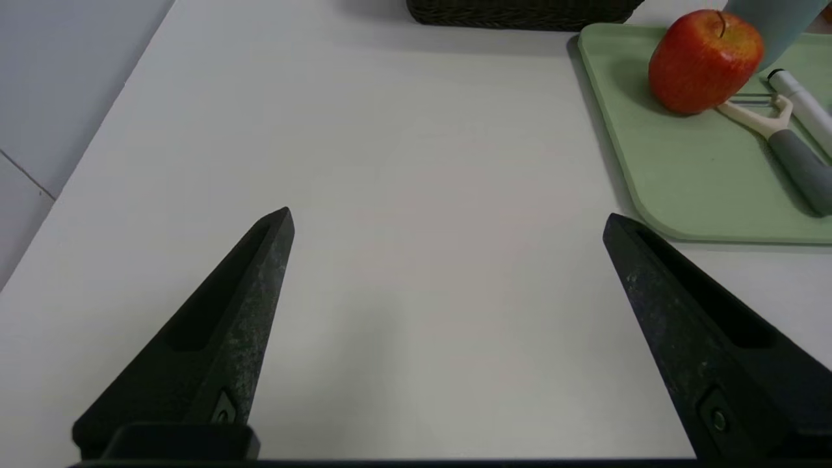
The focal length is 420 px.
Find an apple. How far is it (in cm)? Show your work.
Pixel: (706, 59)
Edges: (669, 27), (735, 93)
Apparent size = sqrt((735 - 669)^2 + (93 - 27)^2) = 93 px
True size ≈ 7.6 cm
Depth = focal length * true size / apparent size = 420 * 7.6 / 93 = 34.3 cm
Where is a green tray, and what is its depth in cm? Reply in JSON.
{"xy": [712, 190], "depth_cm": 32.4}
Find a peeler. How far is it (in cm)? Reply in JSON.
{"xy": [810, 173], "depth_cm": 31.9}
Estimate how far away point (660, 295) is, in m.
0.094
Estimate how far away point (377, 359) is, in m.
0.244
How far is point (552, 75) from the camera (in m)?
0.398
